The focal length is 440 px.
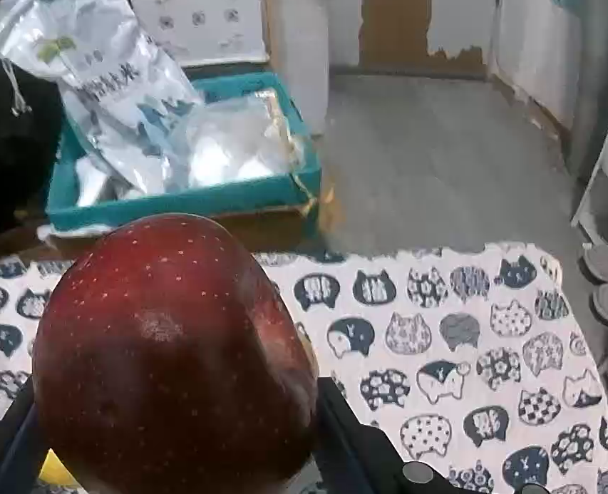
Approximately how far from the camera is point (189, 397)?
6.8 centimetres

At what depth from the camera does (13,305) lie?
34.1 centimetres

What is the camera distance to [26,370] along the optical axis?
1.006ft

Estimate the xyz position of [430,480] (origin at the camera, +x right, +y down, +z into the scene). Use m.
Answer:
(0.028, 0.044, 0.076)

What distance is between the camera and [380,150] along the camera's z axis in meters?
1.238

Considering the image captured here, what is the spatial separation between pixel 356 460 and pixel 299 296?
0.293 meters

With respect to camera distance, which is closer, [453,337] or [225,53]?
[453,337]

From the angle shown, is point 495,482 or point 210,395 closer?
point 210,395

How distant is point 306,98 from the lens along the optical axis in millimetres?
1157

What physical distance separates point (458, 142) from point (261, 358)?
1374mm

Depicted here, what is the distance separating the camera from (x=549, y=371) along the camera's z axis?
1.080 ft

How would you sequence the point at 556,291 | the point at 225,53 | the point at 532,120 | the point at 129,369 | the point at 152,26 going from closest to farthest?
the point at 129,369 → the point at 556,291 → the point at 152,26 → the point at 225,53 → the point at 532,120

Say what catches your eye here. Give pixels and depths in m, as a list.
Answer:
- dark red apple (173, 374): 0.068 m

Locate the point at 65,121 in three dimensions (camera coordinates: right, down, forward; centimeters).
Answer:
(-35.6, -20.2, 58.8)

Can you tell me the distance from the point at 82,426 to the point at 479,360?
34.7 centimetres

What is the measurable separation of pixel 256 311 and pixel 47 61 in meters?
0.522

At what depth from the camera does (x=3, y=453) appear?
63mm

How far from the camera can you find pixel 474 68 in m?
1.650
